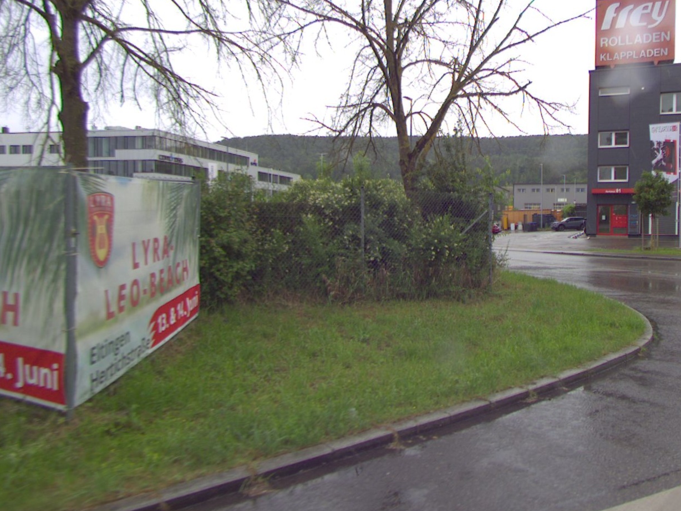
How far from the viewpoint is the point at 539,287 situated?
12.2 metres

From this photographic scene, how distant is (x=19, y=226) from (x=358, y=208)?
23.6 ft

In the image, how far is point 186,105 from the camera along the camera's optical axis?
1032cm

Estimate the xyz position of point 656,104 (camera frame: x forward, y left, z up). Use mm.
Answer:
(36845, -22698, 10432)

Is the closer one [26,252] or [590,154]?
[26,252]

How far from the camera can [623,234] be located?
125ft

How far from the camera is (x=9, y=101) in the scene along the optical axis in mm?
10517

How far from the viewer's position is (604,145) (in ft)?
127

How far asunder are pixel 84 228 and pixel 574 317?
6821 mm

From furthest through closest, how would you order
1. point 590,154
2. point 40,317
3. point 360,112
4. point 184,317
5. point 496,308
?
point 590,154, point 360,112, point 496,308, point 184,317, point 40,317

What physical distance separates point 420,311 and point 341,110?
490 cm

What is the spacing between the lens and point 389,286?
998 cm

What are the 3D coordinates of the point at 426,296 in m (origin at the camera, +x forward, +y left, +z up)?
(10.14, -1.61, -0.73)

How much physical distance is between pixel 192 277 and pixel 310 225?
2.52 m

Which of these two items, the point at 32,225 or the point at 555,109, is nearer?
the point at 32,225

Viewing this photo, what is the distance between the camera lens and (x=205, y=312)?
8.11 m

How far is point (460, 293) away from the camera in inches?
418

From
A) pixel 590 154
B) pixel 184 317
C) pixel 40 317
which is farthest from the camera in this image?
pixel 590 154

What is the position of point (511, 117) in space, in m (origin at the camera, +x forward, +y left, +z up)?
(13.42, -4.32, 3.35)

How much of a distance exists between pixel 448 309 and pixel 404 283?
1331 mm

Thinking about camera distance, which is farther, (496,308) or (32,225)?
(496,308)

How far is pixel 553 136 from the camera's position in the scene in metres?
10.9

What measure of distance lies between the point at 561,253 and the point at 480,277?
16.8 metres
